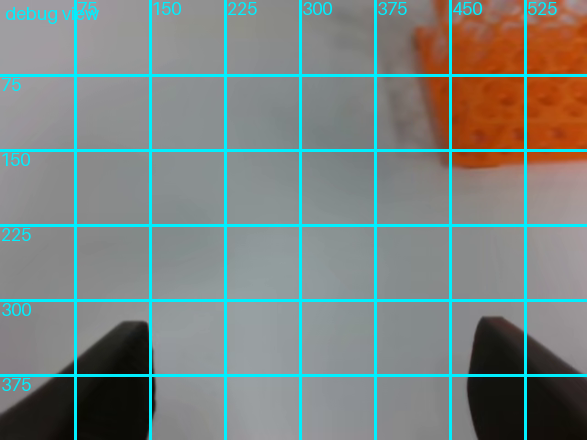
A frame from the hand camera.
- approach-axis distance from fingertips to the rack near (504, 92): 0.327m
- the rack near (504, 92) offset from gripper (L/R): right 0.155m
